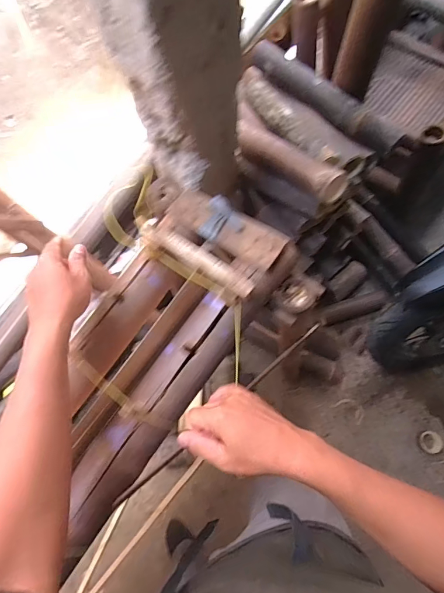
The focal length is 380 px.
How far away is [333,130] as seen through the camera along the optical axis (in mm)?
889

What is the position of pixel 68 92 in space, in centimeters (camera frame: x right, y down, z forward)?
(-48.3, -63.9, 118.7)

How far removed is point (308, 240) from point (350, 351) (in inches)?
23.05

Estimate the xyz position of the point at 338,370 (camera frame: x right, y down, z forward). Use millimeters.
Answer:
(430, 273, 1396)

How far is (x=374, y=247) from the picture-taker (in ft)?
4.685

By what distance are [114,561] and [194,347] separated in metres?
1.189

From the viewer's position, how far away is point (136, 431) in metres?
0.487

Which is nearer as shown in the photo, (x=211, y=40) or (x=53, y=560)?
(x=53, y=560)

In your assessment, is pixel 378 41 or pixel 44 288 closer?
pixel 44 288

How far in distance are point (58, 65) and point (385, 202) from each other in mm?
1210

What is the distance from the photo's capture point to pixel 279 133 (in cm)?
91.1

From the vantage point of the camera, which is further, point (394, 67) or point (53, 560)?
point (394, 67)

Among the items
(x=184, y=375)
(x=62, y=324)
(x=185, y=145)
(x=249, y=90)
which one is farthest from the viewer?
(x=249, y=90)

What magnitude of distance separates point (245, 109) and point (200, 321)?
706mm

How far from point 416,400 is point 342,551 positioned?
102.9cm

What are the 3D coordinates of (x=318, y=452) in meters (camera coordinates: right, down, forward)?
(0.097, 0.158, 0.382)

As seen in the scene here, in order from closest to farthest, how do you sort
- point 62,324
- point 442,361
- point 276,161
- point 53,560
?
point 53,560, point 62,324, point 276,161, point 442,361

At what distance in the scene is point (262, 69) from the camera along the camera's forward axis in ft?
3.282

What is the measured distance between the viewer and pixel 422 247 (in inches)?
58.44

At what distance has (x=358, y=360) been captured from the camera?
1.430 metres

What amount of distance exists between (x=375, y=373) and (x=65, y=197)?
1.337 metres

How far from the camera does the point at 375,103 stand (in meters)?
1.526

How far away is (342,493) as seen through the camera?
366 mm
